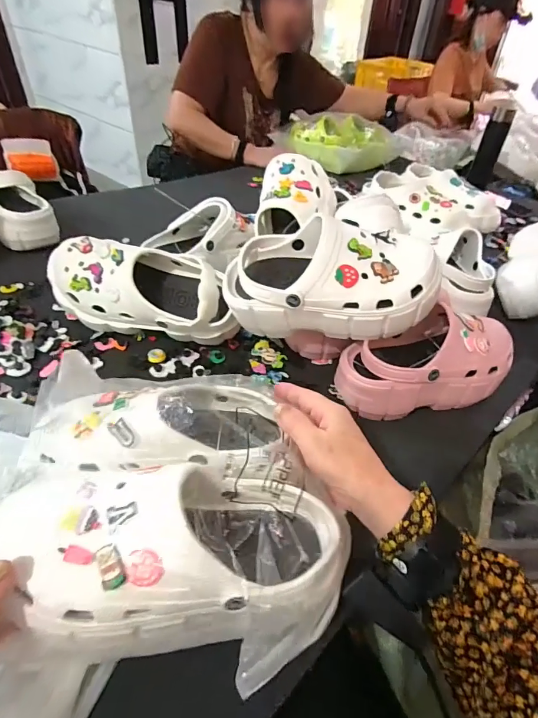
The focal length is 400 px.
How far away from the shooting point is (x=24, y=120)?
4.810ft

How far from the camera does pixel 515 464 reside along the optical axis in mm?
637

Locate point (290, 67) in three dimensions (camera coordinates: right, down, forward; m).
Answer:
(0.074, -0.926, 1.376)

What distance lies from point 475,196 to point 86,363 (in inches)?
35.28

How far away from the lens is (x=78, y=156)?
1.62 metres

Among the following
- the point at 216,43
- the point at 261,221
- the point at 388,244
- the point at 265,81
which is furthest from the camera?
the point at 265,81

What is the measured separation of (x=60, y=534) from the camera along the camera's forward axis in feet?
0.88

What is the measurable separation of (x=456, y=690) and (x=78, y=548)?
0.30m

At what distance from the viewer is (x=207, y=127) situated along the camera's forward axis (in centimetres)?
126.6

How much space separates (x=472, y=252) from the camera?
69.6 cm

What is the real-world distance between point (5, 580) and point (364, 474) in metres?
0.25

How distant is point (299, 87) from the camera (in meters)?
1.43

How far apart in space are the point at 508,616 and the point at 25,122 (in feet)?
6.01

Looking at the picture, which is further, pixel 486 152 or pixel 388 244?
pixel 486 152

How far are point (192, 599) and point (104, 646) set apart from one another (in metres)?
0.07

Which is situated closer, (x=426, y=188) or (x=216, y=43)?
(x=426, y=188)

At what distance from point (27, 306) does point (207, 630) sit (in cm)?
56.6

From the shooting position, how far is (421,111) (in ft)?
4.70

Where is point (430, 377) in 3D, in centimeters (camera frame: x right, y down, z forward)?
(19.4, 2.5, 46.9)

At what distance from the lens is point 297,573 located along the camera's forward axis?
267mm

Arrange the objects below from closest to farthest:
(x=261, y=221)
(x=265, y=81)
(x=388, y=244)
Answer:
1. (x=388, y=244)
2. (x=261, y=221)
3. (x=265, y=81)

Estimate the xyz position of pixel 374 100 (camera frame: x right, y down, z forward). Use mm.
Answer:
(374, -889, 1467)
